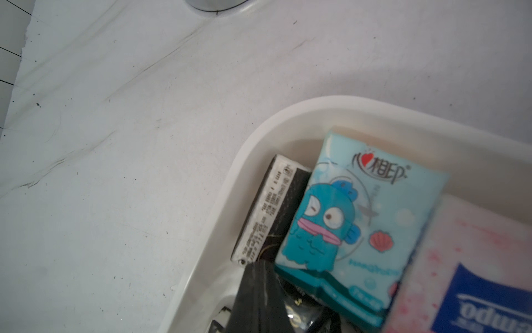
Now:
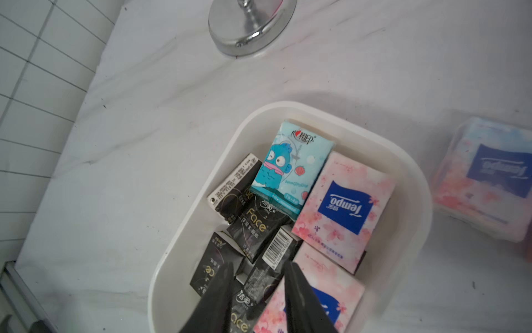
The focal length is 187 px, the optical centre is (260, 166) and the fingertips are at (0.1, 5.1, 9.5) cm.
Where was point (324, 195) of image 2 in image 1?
[442, 296]
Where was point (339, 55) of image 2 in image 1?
out of view
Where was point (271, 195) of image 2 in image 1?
[319, 284]
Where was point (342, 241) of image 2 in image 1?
out of view
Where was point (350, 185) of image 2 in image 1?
[506, 278]
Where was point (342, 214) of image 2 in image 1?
out of view
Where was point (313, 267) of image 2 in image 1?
out of view
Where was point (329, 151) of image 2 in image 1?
[439, 195]
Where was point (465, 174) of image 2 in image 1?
out of view
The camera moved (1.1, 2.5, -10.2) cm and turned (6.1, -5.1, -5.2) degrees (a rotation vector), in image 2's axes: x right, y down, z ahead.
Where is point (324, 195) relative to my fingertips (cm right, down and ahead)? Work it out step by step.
In image 1: (442, 296)
Lens distortion: small
With the camera's turn undone = (442, 296) rotated by (-6.1, 5.1, 5.2) degrees = (482, 365)
Disparity in y = 365 - 195 = 170 px
Pixels from centre = 365 - 166 = 199 px
Depth = (focal length * move down - pixels from centre * move ahead) / disparity = (187 * 2.5 - 199 * (-10.2)) / 170 = (467.5 - (-2029.8)) / 170 = 2497.3 / 170 = 14.7 cm
Right of the camera ~ 5.1 cm
Down from the camera ~ 2.1 cm
From the fingertips = (right, down, depth) - fingertips = (5.1, 2.1, 14.7) - (0.1, 5.1, 9.5) = (5.0, -3.0, 5.2) cm
Would closing now pinch that exact spot? no
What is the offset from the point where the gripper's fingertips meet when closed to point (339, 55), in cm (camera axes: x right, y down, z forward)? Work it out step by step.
In image 1: out of view, so can't triangulate
Estimated depth ~ 23.8 cm
Right of the camera ~ 10.2 cm
Down from the camera ~ -13.2 cm
From the fingertips = (right, down, depth) - fingertips = (10.2, -13.2, 23.8) - (0.1, 5.1, 9.5) = (10.1, -18.3, 14.3) cm
Would closing now pinch that exact spot? no
